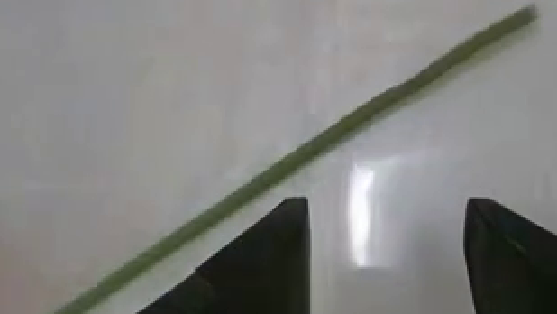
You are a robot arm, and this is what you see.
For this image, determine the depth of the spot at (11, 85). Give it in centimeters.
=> 22.5 centimeters.
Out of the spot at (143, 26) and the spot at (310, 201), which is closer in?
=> The spot at (310, 201).
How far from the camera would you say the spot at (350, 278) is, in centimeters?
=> 16.7 centimeters.
